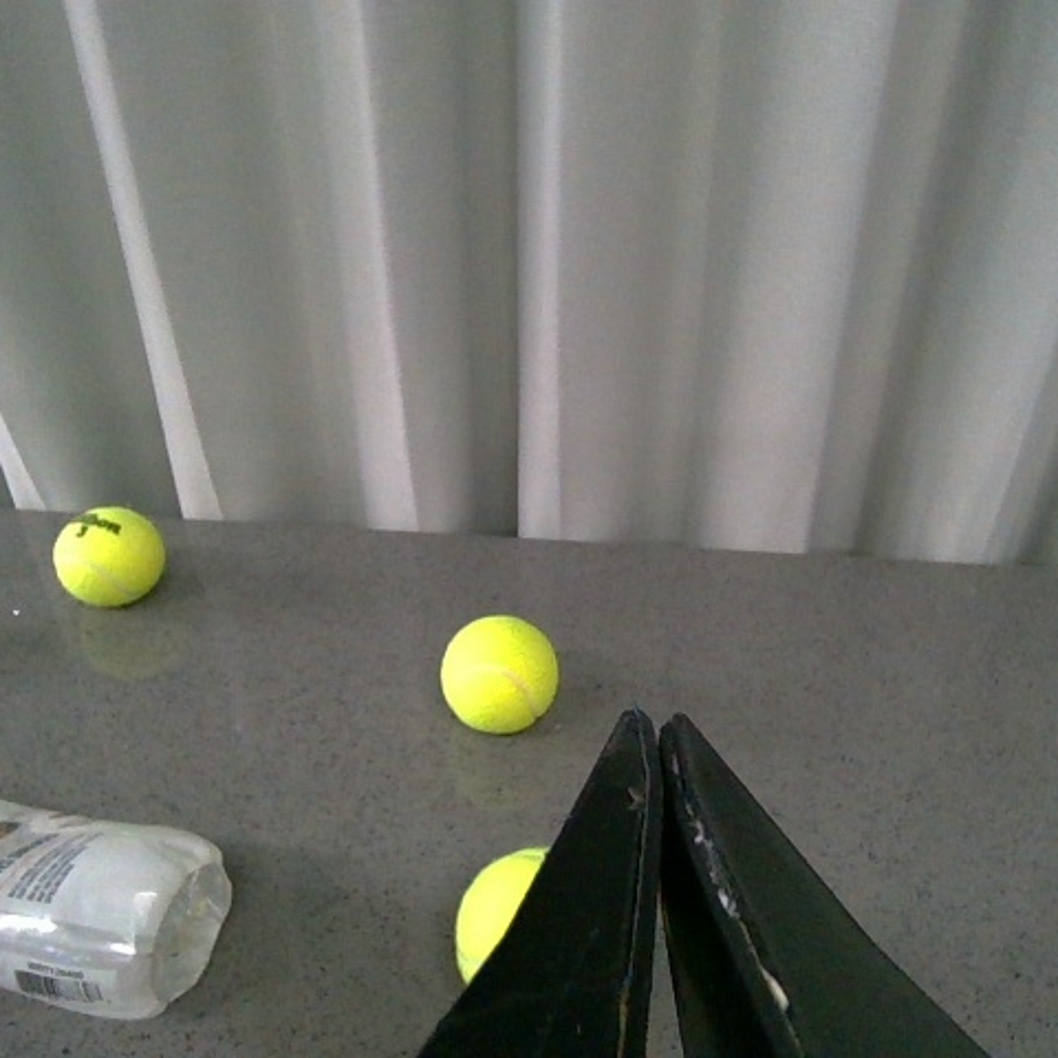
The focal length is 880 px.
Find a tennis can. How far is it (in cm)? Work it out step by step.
Location: (42, 900)
Edges: (12, 991), (48, 812)
Span in the image = √((48 - 12)² + (991 - 812)²) = 183 px
Physical span ≈ 7.5 cm
Distance from the camera = focal length · physical span / span in the image = 880 · 7.5 / 183 = 36.1 cm
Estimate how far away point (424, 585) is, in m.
0.65
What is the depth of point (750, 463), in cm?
67.7
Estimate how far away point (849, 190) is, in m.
0.56
